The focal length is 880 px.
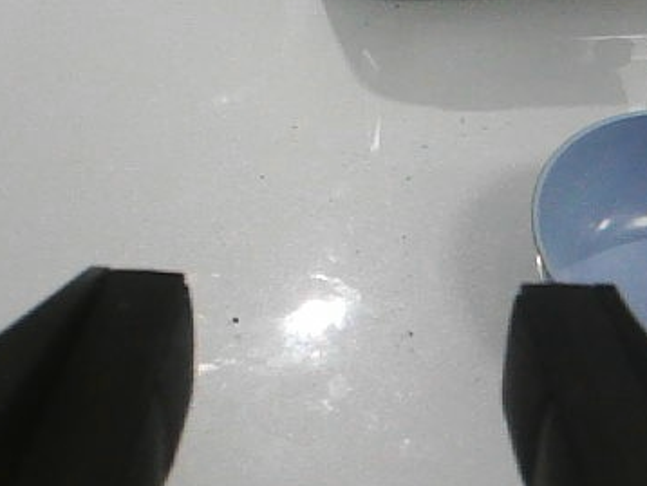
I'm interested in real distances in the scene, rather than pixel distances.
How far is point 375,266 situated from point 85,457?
33.4cm

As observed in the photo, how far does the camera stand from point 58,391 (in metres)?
0.095

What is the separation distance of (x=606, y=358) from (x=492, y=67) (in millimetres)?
418

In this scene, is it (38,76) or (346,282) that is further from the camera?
(38,76)

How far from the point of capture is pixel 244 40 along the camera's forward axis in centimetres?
51.8

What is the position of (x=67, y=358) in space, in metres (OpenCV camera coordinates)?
(-0.027, 0.012, 0.099)

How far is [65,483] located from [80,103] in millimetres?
434

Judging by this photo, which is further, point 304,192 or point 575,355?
point 304,192

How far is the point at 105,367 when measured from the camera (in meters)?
0.099

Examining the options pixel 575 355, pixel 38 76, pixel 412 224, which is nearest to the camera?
pixel 575 355

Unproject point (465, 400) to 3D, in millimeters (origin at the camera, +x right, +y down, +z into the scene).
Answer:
(59, 65, 378)

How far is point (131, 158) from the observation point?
1.529ft

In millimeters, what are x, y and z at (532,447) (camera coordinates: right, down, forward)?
(24, 23, 103)

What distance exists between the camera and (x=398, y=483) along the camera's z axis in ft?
1.180

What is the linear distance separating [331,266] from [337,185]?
0.049 metres

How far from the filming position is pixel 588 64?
0.492 metres

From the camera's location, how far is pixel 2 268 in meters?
0.429

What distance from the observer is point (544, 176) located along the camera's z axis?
0.373m

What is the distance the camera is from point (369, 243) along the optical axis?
0.426 meters

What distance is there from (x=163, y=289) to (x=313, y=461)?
0.877 feet

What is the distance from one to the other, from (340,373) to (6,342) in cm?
29.8

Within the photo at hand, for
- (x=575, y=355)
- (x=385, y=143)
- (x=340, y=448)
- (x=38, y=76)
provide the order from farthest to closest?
(x=38, y=76)
(x=385, y=143)
(x=340, y=448)
(x=575, y=355)

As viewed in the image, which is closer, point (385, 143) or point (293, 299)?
point (293, 299)
